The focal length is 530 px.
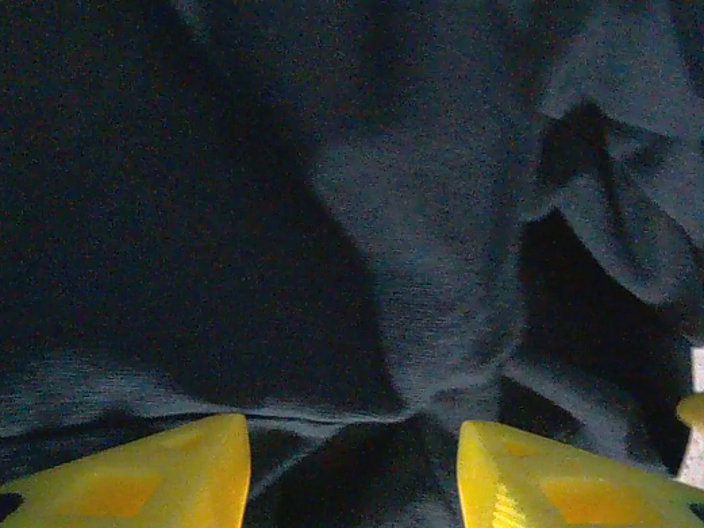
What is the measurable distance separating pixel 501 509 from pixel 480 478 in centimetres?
1.0

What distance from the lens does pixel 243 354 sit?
0.10 m

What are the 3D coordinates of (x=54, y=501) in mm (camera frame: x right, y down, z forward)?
(-36, 29, 63)

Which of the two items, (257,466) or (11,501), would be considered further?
(257,466)

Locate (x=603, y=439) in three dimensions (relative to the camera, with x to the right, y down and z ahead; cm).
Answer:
(7.2, 5.0, 15.2)

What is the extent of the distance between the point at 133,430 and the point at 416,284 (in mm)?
58

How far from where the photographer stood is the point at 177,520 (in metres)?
0.06

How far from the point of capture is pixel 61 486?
0.07 metres

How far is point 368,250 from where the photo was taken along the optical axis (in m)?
0.10

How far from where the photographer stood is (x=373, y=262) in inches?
4.04

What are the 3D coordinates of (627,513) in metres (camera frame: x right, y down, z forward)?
(0.035, 0.031, 0.066)

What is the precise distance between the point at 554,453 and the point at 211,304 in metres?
0.06

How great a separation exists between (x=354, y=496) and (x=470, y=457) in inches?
1.90

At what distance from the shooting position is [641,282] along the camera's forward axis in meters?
0.15

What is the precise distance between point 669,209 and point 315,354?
110 millimetres

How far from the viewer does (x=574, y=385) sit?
0.489 ft

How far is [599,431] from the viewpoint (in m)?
0.15

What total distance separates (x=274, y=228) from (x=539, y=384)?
0.09 meters

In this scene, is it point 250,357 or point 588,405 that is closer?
point 250,357

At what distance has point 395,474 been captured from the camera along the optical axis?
12.5 cm

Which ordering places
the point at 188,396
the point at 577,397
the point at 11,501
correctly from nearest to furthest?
the point at 11,501, the point at 188,396, the point at 577,397

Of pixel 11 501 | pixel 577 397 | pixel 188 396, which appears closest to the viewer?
pixel 11 501

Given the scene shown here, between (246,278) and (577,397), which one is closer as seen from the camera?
(246,278)
